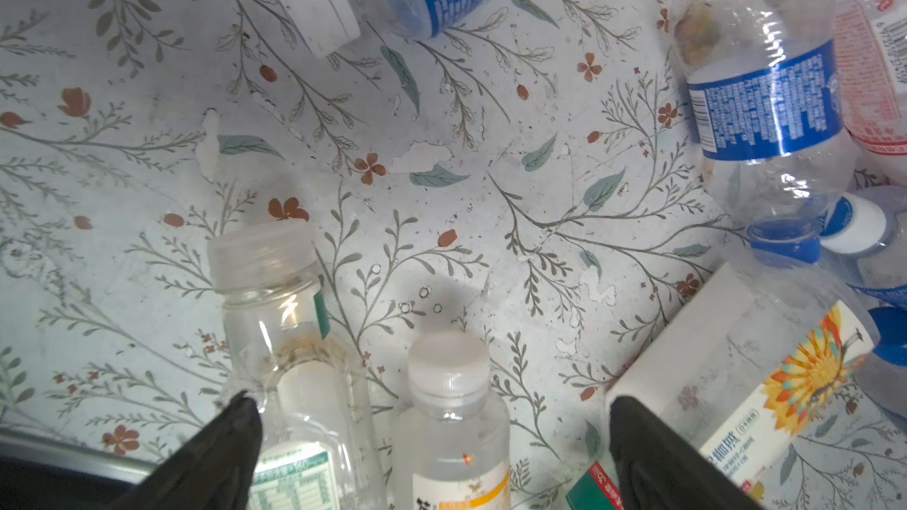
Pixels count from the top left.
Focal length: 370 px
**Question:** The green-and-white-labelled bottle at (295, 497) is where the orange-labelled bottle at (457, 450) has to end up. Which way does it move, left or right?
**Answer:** left

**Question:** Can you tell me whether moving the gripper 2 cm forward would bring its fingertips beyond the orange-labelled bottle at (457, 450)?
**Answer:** No.

